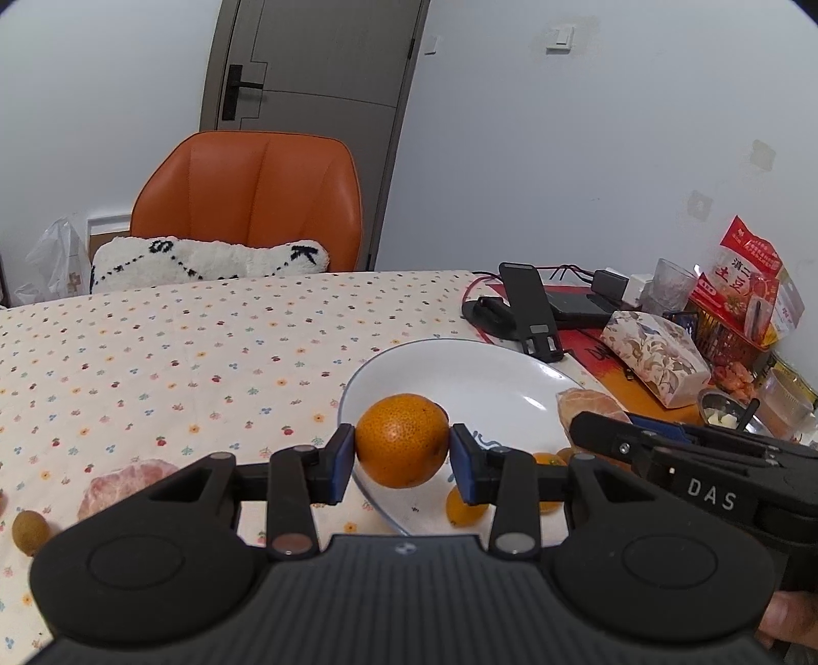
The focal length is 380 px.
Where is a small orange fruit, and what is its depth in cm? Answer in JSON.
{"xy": [402, 435], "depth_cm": 14.2}
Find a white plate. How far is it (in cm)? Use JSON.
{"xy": [498, 391], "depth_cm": 30.6}
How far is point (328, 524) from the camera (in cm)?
19.5
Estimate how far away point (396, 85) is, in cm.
145.4
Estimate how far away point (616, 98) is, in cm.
71.0
